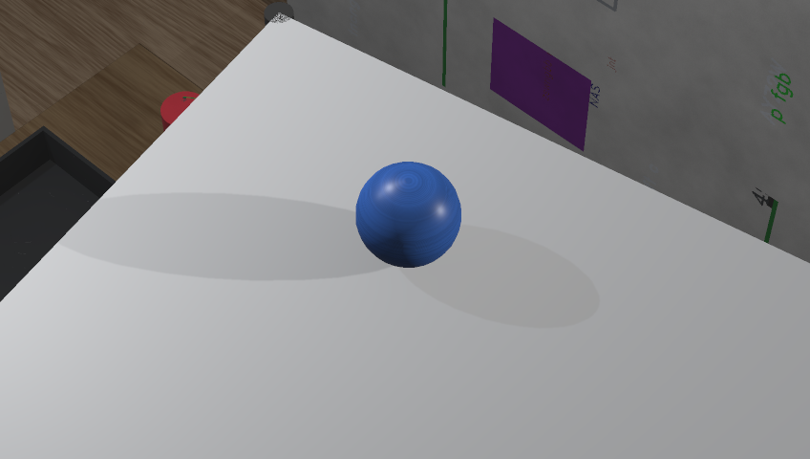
What distance separates the ball at (408, 214) from the camera? Round it.
about 0.7 meters
How far into the scene is the spot at pixel (22, 199), counting from the camera? Round it.
about 1.4 meters
How far is the spot at pixel (2, 258) from where the picture was taken? Round it.
about 1.4 meters
Camera-to-spot at pixel (90, 419) range? Round it.
about 0.7 meters
Give me the range from the camera to the spot at pixel (19, 121). Round it.
about 2.5 meters
Give me the range from the camera to the spot at pixel (1, 208). Round it.
about 1.4 meters
Not the pixel distance, the real one: how far is the spot at pixel (165, 122) from the ball at (408, 214)? Round it.
about 0.5 meters
is the spot at pixel (165, 122) nearer to camera compared to the spot at pixel (395, 194)
Return a boolean.
false
